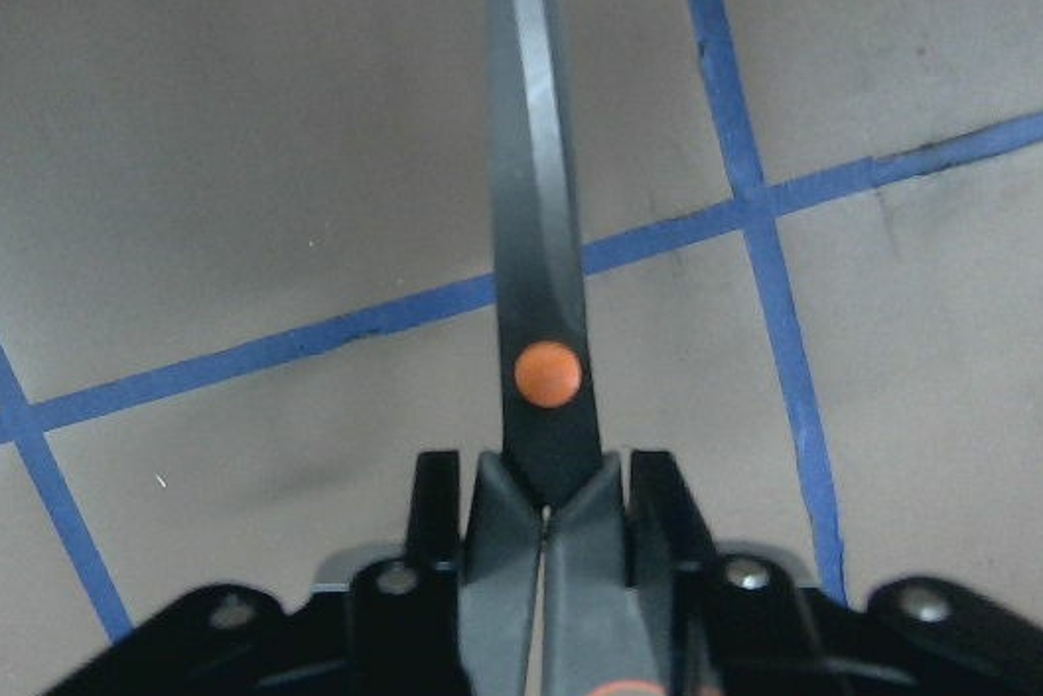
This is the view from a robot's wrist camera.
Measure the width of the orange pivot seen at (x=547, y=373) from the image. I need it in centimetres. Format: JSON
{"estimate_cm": 1.1}
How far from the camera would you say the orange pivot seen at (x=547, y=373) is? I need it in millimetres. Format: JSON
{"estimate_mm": 141}
